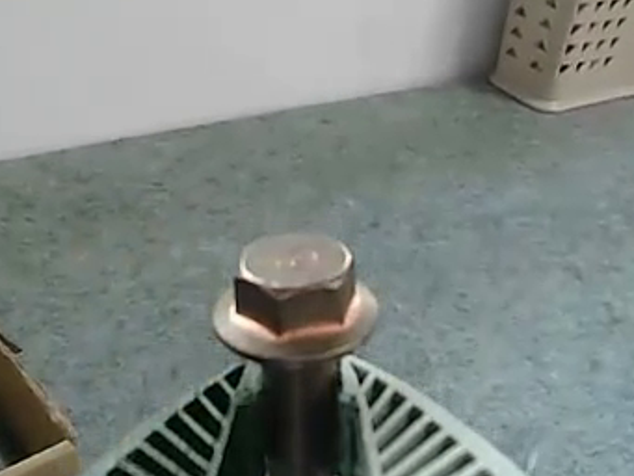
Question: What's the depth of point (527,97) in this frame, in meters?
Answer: Its depth is about 0.675 m.

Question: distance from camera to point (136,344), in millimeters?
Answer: 373 mm from the camera.

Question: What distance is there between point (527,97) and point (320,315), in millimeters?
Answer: About 605 mm apart.

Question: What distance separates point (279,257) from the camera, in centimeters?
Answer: About 11.1 cm.

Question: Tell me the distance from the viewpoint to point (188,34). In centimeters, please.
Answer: Estimated at 52.1 cm.

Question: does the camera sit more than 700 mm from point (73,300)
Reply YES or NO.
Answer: NO

